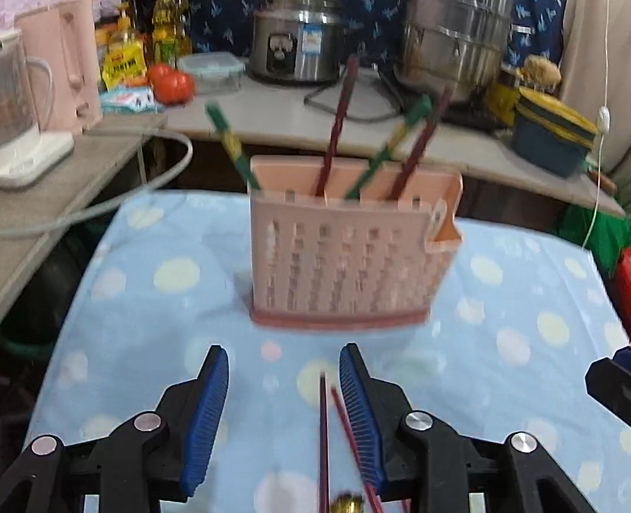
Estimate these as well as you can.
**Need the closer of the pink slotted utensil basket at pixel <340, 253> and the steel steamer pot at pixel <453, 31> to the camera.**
The pink slotted utensil basket is nearer.

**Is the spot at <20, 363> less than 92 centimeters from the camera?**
Yes

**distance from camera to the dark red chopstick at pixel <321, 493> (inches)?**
Estimated at 8.8 inches.

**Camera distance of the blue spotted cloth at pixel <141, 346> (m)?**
Roughly 0.300 meters.

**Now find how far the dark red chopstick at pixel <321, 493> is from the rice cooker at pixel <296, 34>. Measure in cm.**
Somewhere around 85.0 centimeters.

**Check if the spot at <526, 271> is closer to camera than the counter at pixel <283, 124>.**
Yes

